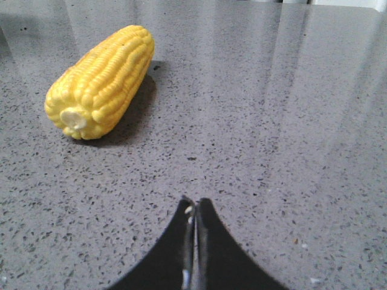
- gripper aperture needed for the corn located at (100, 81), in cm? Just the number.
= 5.0
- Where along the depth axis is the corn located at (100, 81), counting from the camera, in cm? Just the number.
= 19.9
